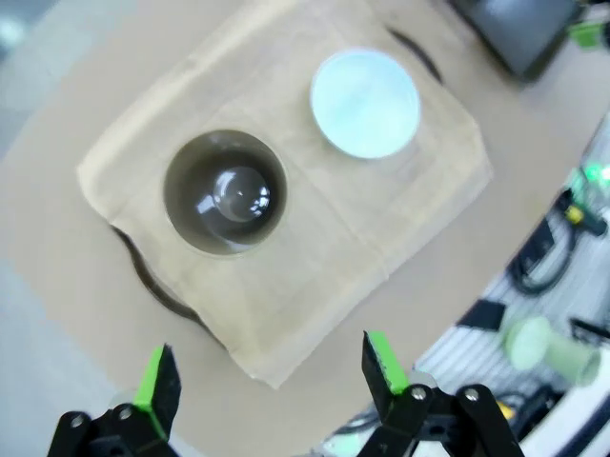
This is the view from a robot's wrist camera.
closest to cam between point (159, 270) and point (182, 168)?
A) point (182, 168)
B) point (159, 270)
A) point (182, 168)
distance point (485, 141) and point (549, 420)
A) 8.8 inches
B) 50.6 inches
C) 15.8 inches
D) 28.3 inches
D) 28.3 inches
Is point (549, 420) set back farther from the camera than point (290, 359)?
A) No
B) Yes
B) Yes
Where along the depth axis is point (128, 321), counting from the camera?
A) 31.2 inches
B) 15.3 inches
B) 15.3 inches
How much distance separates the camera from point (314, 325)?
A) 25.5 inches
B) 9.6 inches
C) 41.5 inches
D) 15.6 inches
D) 15.6 inches
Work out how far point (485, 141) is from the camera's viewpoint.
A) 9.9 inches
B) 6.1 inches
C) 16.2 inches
C) 16.2 inches
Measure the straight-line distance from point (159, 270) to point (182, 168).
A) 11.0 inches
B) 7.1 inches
B) 7.1 inches
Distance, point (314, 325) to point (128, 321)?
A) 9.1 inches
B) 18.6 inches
A) 9.1 inches
